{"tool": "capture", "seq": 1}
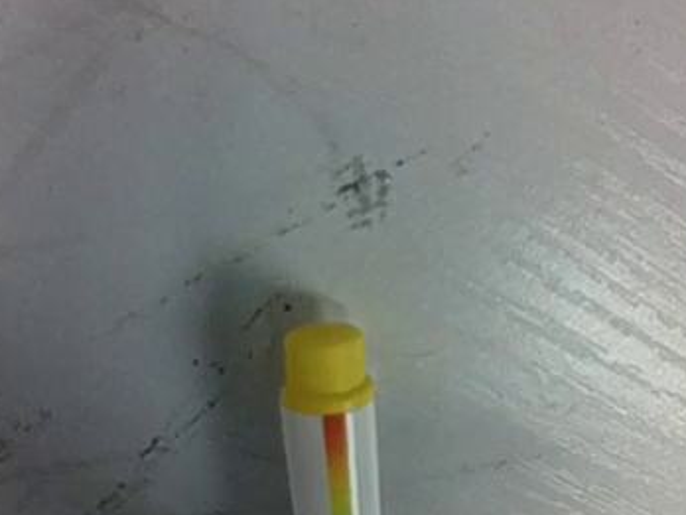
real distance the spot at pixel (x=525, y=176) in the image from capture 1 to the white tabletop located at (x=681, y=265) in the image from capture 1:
2 centimetres.
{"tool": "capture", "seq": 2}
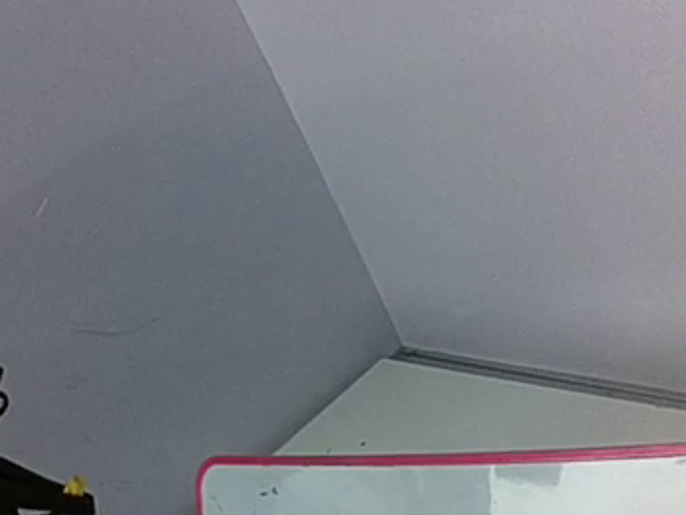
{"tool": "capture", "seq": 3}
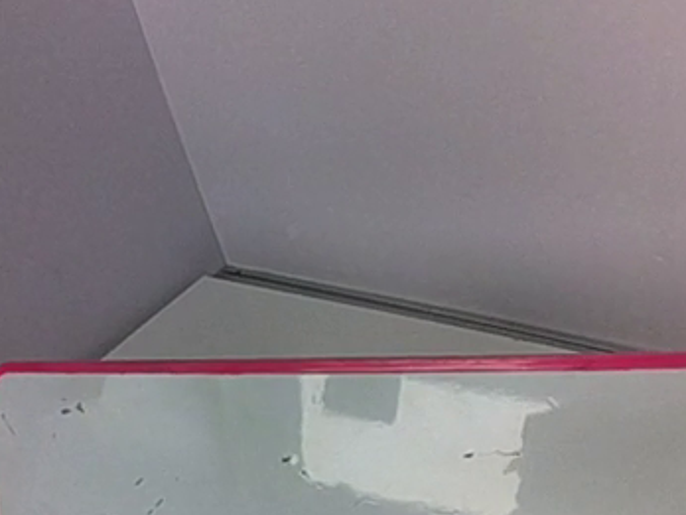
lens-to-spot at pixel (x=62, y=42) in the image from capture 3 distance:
76 centimetres.
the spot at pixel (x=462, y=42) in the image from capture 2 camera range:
68 centimetres.
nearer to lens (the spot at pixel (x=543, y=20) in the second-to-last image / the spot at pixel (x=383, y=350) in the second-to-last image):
The spot at pixel (x=543, y=20) in the second-to-last image.
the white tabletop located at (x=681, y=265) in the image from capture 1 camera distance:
8 centimetres.
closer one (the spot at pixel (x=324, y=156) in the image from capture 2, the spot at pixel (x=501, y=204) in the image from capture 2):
The spot at pixel (x=501, y=204) in the image from capture 2.
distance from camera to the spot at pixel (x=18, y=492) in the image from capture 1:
9 centimetres.
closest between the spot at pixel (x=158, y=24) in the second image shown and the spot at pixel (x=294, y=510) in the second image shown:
The spot at pixel (x=294, y=510) in the second image shown.
